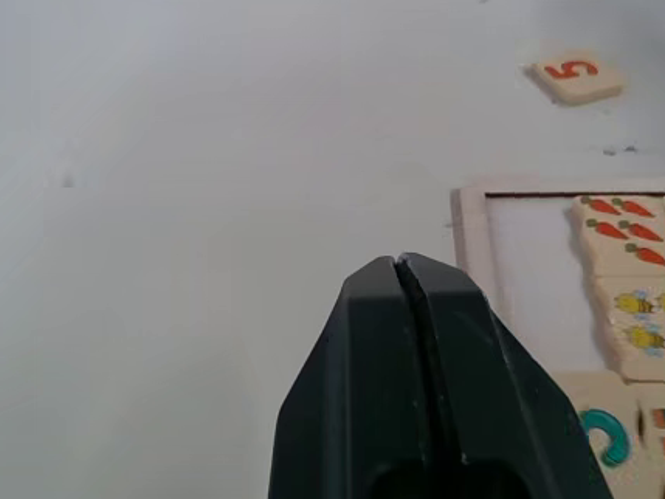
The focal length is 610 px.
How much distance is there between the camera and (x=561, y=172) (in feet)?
0.732

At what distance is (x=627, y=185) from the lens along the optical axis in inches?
8.27

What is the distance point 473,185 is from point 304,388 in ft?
0.533

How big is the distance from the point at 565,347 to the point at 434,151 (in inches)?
3.93

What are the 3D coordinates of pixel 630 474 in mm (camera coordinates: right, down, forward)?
(69, 52, 141)

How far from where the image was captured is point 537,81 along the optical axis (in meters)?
0.267

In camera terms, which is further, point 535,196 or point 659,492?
point 535,196

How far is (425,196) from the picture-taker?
221 mm

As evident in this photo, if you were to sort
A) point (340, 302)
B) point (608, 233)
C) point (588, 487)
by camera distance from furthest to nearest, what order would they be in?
point (608, 233) > point (340, 302) > point (588, 487)

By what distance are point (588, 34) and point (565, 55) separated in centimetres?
2.8

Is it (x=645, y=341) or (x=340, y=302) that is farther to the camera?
(x=645, y=341)

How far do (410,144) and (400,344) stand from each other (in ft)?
0.597

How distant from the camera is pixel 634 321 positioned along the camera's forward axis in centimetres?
16.9

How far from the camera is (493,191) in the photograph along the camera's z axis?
216mm

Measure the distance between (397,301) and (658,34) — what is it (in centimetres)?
27.9

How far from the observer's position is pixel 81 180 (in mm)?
249

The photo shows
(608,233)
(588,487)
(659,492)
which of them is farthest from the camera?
(608,233)

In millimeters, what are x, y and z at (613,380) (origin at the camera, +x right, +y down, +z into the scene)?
(73, 34, 158)

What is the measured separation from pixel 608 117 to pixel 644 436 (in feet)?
0.477

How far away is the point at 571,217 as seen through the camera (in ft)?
0.670

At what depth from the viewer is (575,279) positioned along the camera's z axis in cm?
18.4

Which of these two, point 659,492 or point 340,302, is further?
point 659,492

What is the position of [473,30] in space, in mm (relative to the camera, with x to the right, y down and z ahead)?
(73, -113, 304)
